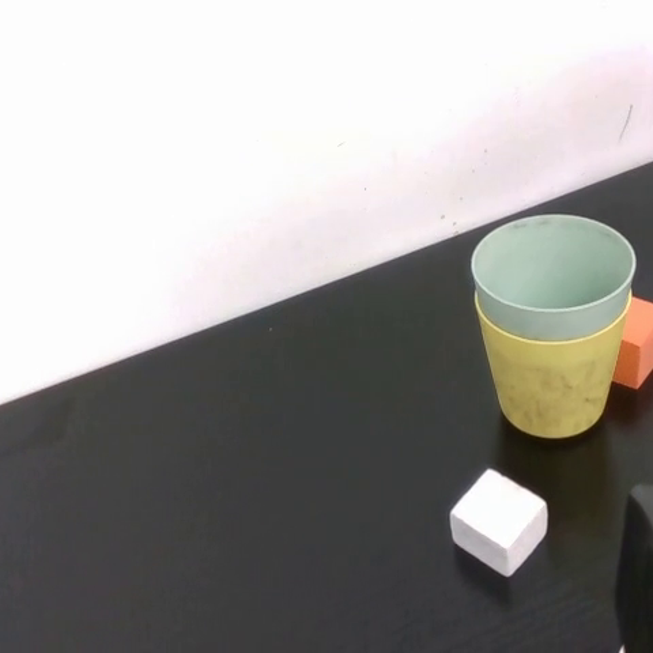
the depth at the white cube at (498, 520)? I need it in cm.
The depth is 40.4 centimeters.
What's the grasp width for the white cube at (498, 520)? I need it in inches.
I'd estimate 1.7 inches.
